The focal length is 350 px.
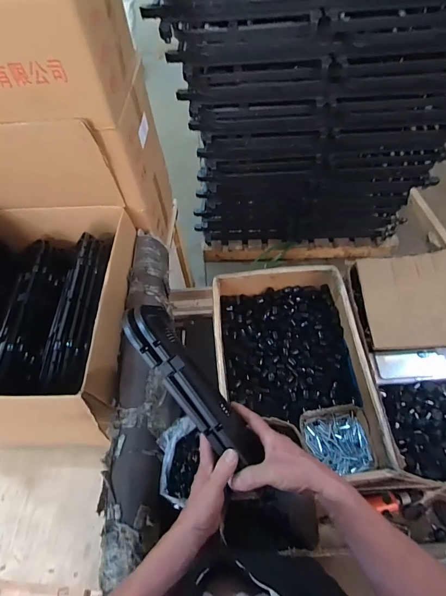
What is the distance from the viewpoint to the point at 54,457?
904mm

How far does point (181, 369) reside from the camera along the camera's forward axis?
557 millimetres

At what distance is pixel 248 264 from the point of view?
1.997 metres

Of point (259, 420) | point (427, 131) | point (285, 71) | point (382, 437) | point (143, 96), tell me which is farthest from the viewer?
point (427, 131)

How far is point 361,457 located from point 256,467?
416 mm

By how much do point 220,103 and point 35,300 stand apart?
948mm

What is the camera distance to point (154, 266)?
0.987 m

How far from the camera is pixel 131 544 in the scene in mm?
641

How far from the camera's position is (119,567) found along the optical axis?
62.2 cm

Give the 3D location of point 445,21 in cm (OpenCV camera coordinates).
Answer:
(72.7, -90.3, 113.6)

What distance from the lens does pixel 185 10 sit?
42.29 inches

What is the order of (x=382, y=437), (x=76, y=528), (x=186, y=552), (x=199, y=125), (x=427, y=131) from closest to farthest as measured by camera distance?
(x=186, y=552) → (x=382, y=437) → (x=76, y=528) → (x=199, y=125) → (x=427, y=131)

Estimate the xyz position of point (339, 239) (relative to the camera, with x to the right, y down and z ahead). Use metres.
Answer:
(0.661, -0.331, 1.967)

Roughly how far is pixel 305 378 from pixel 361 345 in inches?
6.76

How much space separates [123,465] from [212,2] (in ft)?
4.249

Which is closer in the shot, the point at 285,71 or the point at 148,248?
the point at 148,248

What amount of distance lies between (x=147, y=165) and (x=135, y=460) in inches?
30.75

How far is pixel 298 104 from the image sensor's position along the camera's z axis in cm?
126.3

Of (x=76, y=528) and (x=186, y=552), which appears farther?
(x=76, y=528)

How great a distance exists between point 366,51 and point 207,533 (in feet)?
4.872

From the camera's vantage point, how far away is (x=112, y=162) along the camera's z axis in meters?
0.869

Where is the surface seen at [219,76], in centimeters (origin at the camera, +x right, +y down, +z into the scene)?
(-1.2, -77.0, 120.9)

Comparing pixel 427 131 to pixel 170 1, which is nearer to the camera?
pixel 170 1
